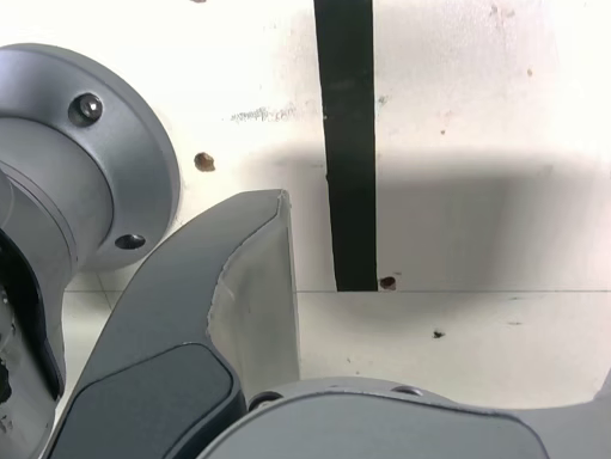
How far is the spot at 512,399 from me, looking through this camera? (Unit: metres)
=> 0.267 m
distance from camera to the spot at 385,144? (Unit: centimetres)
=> 18.9 cm
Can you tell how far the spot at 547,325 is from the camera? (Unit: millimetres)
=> 235 mm
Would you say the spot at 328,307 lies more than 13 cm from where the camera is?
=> Yes
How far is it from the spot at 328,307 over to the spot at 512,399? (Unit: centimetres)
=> 12.3 cm
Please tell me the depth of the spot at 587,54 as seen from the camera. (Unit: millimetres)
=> 166 mm
